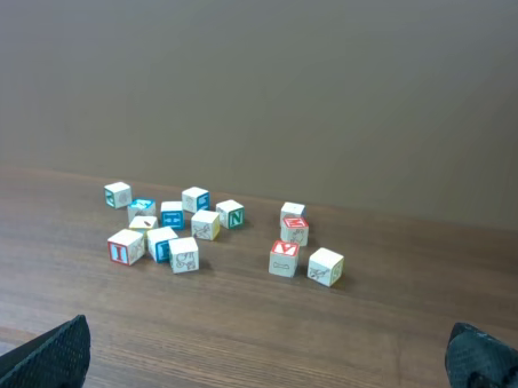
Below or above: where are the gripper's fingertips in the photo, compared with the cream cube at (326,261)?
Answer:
Below.
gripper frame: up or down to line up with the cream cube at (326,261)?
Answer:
Down.
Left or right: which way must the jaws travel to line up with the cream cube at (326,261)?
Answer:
Right.
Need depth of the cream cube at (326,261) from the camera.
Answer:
42.9 centimeters.
